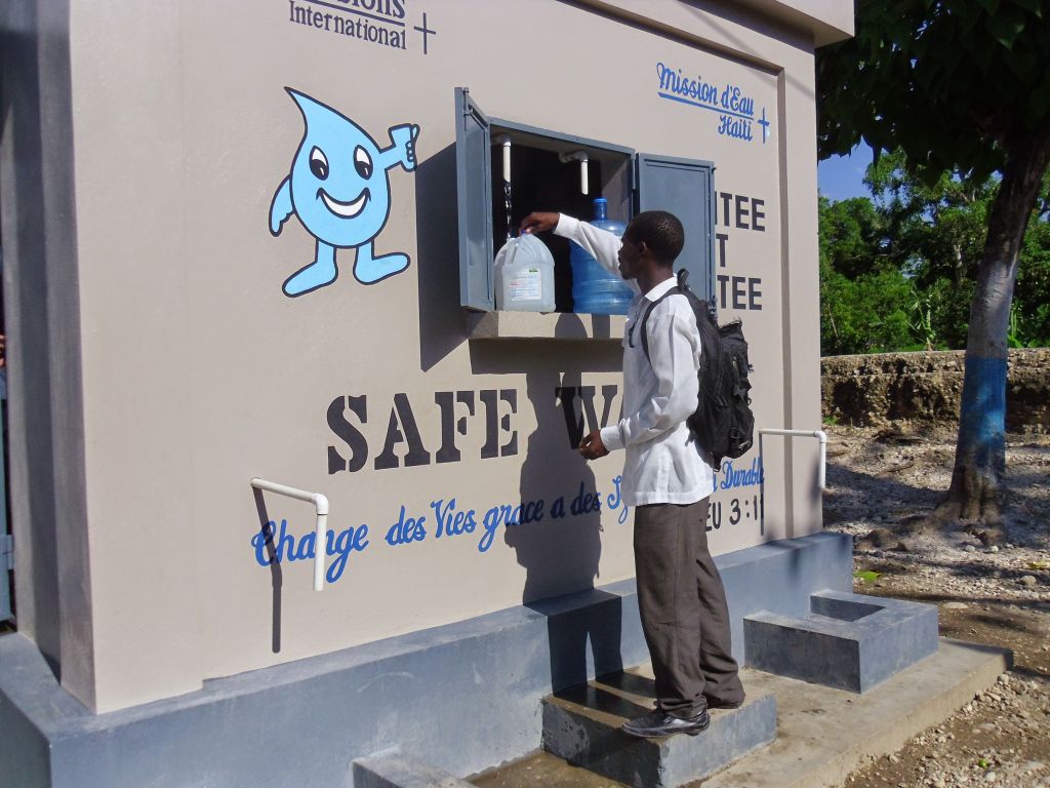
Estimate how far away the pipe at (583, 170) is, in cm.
395.1
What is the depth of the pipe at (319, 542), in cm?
275.2
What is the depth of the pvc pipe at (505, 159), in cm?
364.8
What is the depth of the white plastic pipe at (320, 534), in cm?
275.2
